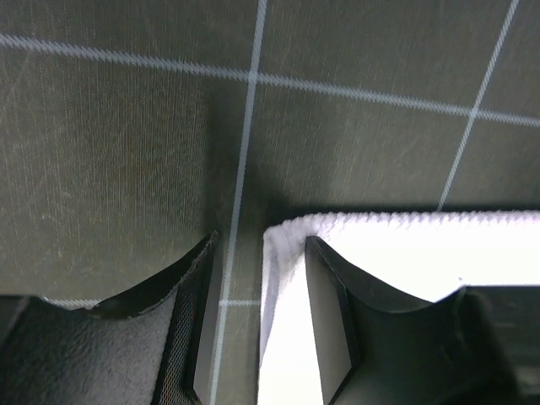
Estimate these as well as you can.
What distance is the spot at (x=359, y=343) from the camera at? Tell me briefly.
Relative to the camera, the spot at (x=359, y=343) sits at a depth of 6.5 centimeters.
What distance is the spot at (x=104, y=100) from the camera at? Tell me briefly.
Relative to the camera, the spot at (x=104, y=100) sits at a depth of 12.3 centimeters.
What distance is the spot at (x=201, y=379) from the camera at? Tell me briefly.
Relative to the camera, the spot at (x=201, y=379) sits at a depth of 10.2 centimeters.
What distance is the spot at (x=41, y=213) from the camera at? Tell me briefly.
Relative to the camera, the spot at (x=41, y=213) sits at a depth of 13.4 centimeters.
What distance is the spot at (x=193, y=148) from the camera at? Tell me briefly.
Relative to the camera, the spot at (x=193, y=148) sits at a depth of 13.6 centimeters.
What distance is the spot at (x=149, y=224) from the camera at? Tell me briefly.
Relative to the camera, the spot at (x=149, y=224) sits at a depth of 14.5 centimeters.
